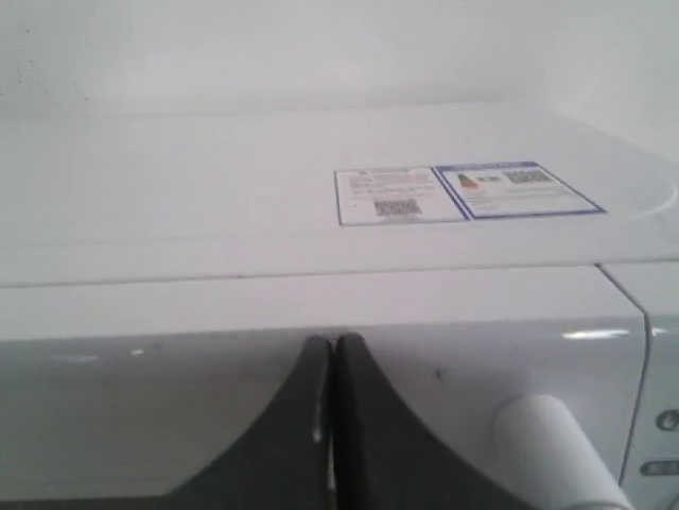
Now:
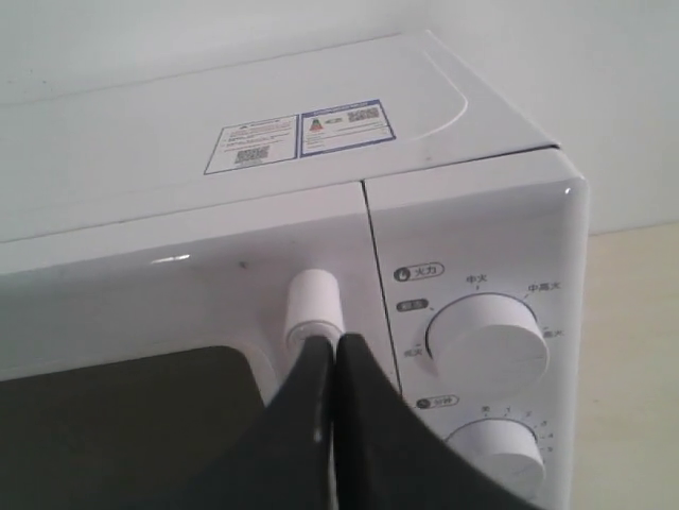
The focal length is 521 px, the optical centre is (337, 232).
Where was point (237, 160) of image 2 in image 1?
[379, 213]
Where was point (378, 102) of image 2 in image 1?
[536, 165]
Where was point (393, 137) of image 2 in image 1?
[599, 210]
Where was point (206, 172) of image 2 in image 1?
[342, 223]
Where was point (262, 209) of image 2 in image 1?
[461, 289]
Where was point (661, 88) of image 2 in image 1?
out of view
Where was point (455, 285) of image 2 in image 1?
out of view
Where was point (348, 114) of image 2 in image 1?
[504, 173]
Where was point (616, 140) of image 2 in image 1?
out of view
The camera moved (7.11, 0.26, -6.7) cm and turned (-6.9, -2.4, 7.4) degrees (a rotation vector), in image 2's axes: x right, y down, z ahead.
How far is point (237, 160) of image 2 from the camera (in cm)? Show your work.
Match in image 1: (379, 213)
Lens distortion: small
Corrected for the turn = (379, 213) rotated by (6.9, 2.4, -7.4) degrees = (395, 143)
Parallax in x = 395 - 237 = 158 px
Pixels from centre = 395 - 337 = 58 px
Depth = (focal length * move right - pixels from centre * move ahead) / parallax = (521 * 7.11 - 58 * (-6.7)) / 158 = (3704.31 - (-388.6)) / 158 = 4092.91 / 158 = 25.9 cm
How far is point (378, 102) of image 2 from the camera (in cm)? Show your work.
Match in image 1: (536, 165)
Lens distortion: small
Corrected for the turn = (536, 165) rotated by (6.9, 2.4, -7.4) degrees = (552, 70)
Parallax in x = 552 - 378 = 174 px
Pixels from centre = 552 - 337 = 215 px
Depth = (focal length * move right - pixels from centre * move ahead) / parallax = (521 * 7.11 - 215 * (-6.7)) / 174 = (3704.31 - (-1440.5)) / 174 = 5144.81 / 174 = 29.6 cm
